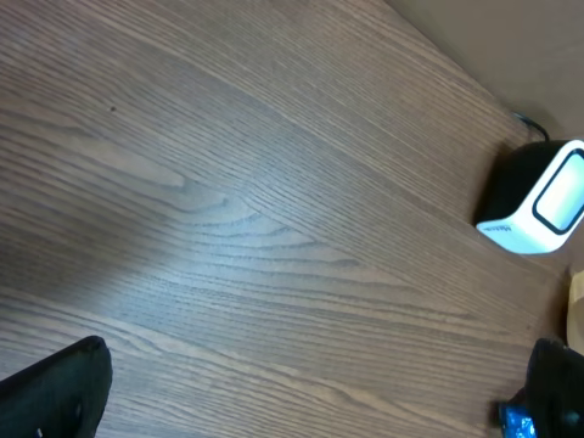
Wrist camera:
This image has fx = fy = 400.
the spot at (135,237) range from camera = 314 millimetres.
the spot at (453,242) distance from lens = 449 millimetres.
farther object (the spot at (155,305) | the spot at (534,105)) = The spot at (534,105).
